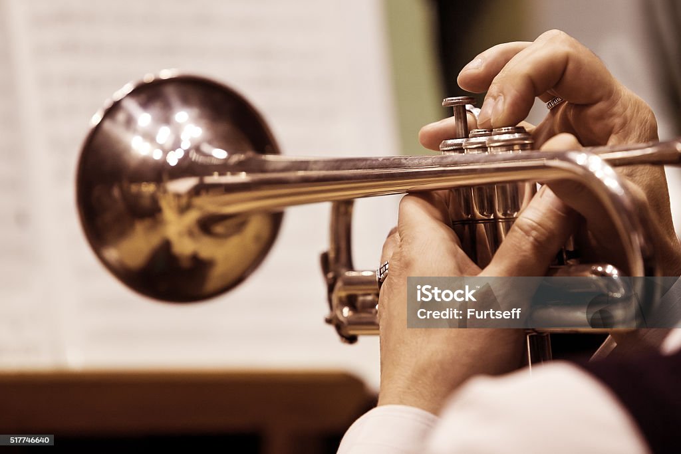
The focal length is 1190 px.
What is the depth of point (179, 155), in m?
0.631
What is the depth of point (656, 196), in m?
0.524
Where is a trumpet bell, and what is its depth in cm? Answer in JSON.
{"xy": [170, 188], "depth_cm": 63.1}
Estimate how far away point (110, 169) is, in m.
0.654
